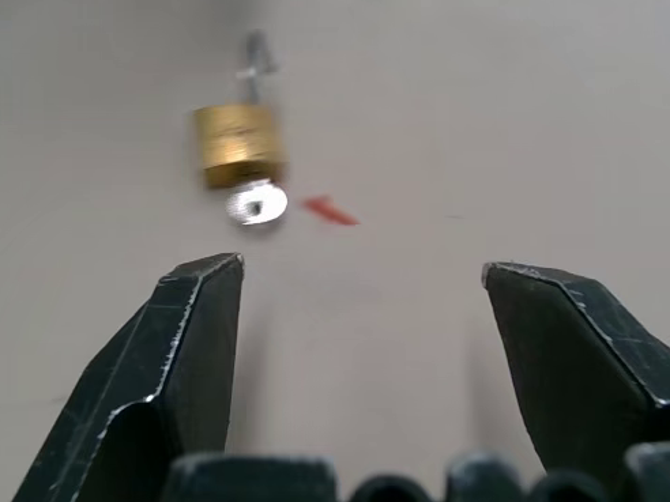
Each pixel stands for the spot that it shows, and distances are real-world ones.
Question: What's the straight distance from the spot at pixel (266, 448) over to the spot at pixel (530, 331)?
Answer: 65 millimetres

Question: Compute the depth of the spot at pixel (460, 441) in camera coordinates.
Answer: 118 millimetres

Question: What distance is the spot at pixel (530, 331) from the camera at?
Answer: 87 millimetres

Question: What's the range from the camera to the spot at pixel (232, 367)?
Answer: 95 millimetres

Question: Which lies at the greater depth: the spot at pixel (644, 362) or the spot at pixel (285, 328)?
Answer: The spot at pixel (285, 328)

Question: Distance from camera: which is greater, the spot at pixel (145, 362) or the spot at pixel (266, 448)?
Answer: The spot at pixel (266, 448)

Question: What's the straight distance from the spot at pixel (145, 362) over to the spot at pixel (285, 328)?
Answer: 75 millimetres

